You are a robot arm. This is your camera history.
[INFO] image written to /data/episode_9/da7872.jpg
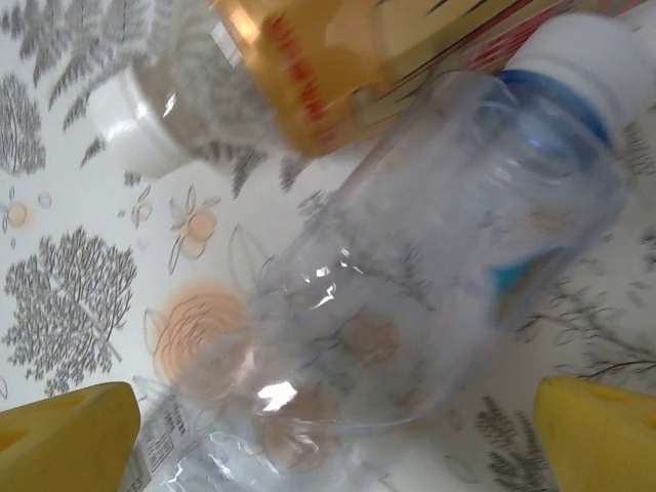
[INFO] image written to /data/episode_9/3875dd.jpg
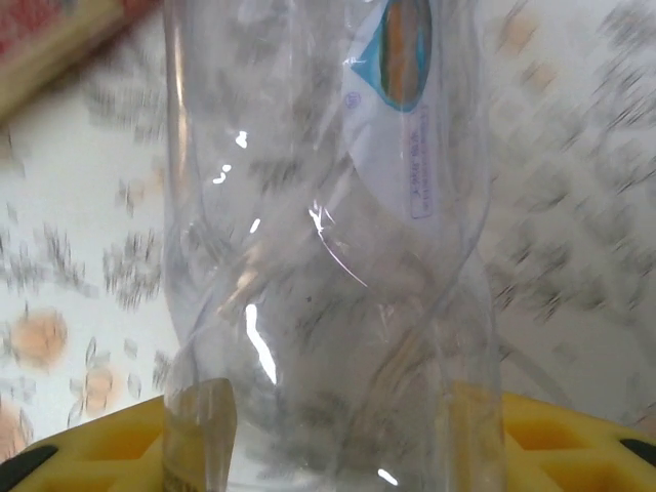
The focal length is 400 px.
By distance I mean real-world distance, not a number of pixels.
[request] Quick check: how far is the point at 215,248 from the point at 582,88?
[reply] ~13.6 centimetres
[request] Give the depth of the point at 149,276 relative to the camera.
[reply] Depth: 13.3 centimetres.
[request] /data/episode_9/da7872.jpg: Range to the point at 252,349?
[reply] Estimated at 13.8 centimetres.
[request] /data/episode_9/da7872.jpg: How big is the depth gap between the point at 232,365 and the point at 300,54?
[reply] About 5.3 centimetres.
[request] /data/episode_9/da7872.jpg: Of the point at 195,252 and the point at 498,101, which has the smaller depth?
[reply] The point at 498,101 is closest.
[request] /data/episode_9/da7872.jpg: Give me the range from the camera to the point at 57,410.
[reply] Approximately 7.5 centimetres.
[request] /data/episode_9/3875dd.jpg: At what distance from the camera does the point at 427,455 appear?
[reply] It's about 12.2 centimetres away.
